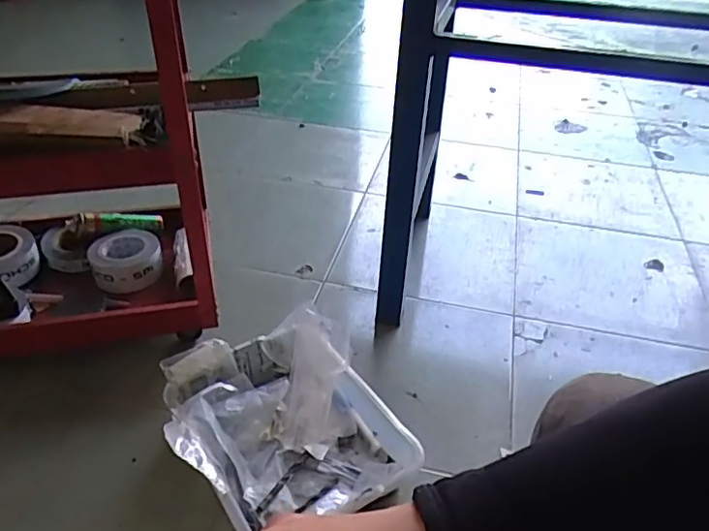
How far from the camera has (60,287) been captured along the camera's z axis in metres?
1.13

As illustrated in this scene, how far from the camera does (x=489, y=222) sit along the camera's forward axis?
59.35 inches

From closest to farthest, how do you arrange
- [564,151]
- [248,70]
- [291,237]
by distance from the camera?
[291,237] < [564,151] < [248,70]

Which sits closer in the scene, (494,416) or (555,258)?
(494,416)

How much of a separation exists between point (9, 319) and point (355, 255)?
71.4 centimetres

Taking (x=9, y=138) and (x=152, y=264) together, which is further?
(x=152, y=264)

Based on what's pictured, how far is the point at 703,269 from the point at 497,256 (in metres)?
0.49

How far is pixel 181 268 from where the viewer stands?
1.10m

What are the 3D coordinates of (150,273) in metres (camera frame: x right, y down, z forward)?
(-0.394, 0.016, 1.124)

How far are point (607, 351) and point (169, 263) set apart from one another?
0.89 meters

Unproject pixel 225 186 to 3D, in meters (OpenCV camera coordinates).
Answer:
(-0.341, -0.208, 1.536)

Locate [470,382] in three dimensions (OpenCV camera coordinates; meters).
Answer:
(0.211, 0.212, 1.060)

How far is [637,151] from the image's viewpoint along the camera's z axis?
192.4 cm

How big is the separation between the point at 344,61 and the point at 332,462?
83.74 inches

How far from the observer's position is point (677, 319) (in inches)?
48.16

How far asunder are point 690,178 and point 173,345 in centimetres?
154.5

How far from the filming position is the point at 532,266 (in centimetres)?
135.1

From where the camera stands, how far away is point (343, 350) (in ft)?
3.21

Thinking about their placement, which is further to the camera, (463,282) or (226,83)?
(463,282)

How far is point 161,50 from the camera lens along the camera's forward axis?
766mm

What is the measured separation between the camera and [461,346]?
1.13 metres

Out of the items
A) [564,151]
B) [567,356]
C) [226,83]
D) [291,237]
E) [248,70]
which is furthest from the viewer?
[248,70]

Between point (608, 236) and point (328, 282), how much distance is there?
722 millimetres
